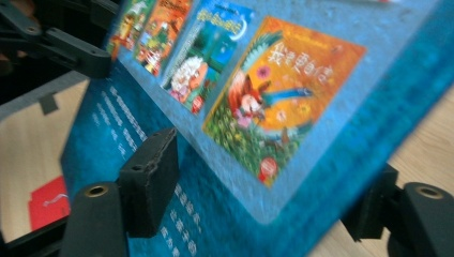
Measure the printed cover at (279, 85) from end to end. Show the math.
True size ≈ 5.9 cm
Opposite edges: (233, 154), (316, 32)
Size in pixels = sqrt((316 - 233)^2 + (154 - 32)^2) = 148 px
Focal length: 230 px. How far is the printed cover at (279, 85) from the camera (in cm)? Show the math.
Depth = focal length * true size / size in pixels = 230 * 5.9 / 148 = 9.2 cm
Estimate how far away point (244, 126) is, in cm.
10.0
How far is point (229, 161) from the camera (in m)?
0.10
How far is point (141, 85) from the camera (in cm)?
15.3
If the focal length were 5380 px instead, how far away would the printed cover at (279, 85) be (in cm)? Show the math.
Depth = focal length * true size / size in pixels = 5380 * 5.9 / 148 = 214.5 cm
